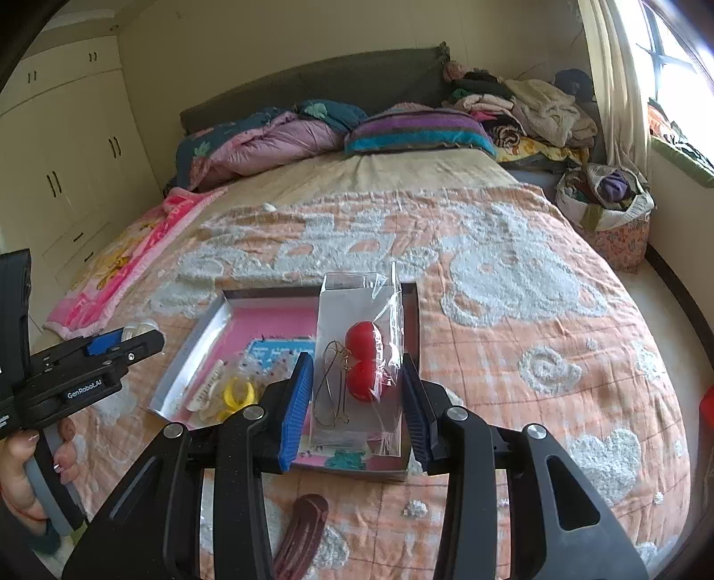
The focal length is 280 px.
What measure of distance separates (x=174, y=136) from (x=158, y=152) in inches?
11.92

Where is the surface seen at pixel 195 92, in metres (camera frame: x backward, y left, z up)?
(-1.621, 1.418, 1.781)

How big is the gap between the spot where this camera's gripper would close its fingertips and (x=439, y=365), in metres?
0.179

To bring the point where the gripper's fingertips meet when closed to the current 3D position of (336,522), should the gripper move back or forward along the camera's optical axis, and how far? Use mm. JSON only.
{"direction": "forward", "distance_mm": 47}

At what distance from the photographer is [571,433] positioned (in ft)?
0.587

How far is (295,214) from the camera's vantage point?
2.079 feet

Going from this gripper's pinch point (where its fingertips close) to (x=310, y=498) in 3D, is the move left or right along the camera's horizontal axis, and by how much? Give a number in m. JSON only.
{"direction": "left", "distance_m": 0.039}

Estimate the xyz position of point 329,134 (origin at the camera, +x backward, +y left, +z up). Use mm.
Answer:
(-1120, 121, 736)

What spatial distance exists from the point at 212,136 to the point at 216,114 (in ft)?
3.108

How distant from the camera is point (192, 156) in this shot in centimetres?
107.5

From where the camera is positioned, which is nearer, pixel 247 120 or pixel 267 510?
pixel 267 510

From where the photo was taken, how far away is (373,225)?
55.2 centimetres

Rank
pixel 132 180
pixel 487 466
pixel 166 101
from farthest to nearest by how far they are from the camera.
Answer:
pixel 132 180
pixel 166 101
pixel 487 466

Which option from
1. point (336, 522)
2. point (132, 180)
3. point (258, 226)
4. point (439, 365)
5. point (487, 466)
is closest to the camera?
point (487, 466)

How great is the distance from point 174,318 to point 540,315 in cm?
59.4

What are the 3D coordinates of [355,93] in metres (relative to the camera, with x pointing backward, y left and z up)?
(-1.523, -0.006, 1.376)

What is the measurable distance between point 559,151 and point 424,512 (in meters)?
1.722

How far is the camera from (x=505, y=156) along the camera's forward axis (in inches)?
45.77

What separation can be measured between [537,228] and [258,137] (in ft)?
4.076

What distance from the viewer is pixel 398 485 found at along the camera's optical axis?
0.193 meters

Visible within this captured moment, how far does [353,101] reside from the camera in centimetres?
155.5

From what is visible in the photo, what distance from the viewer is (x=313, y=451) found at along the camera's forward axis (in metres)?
0.227

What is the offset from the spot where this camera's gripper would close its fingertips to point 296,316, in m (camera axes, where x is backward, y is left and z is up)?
(-0.248, 0.082, 0.004)

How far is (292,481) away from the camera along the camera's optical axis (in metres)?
0.209

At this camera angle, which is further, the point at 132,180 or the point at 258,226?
the point at 132,180

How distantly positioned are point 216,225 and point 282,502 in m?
0.749
